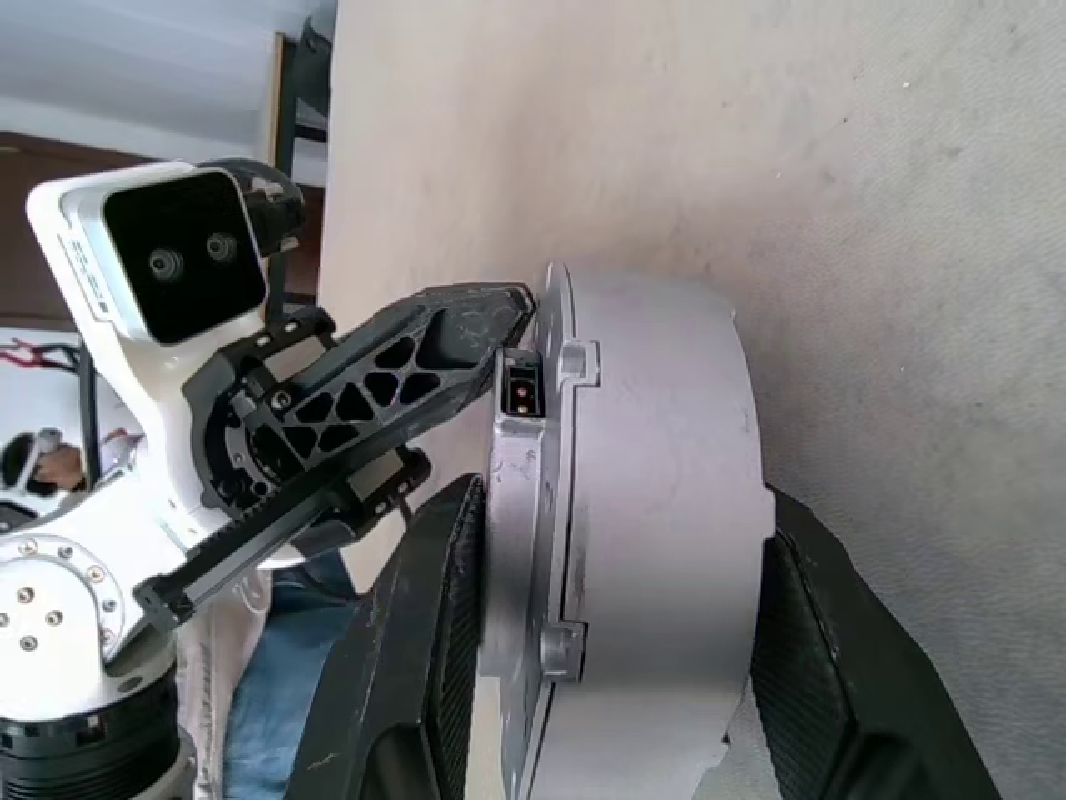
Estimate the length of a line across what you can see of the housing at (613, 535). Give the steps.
Real span ≈ 3.4 cm
Endpoints: (487, 529), (763, 543)
Span in pixels = √((763 − 487)² + (543 − 529)²) = 276 px
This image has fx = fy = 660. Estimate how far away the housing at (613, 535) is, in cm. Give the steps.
Depth = focal length × real span ÷ span in pixels = 660 × 3.4 ÷ 276 = 8.1 cm
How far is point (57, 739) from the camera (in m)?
0.215
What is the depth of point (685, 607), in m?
0.075
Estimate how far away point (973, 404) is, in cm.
9.3
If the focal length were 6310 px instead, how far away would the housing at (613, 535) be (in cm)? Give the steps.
Depth = focal length × real span ÷ span in pixels = 6310 × 3.4 ÷ 276 = 77.7 cm
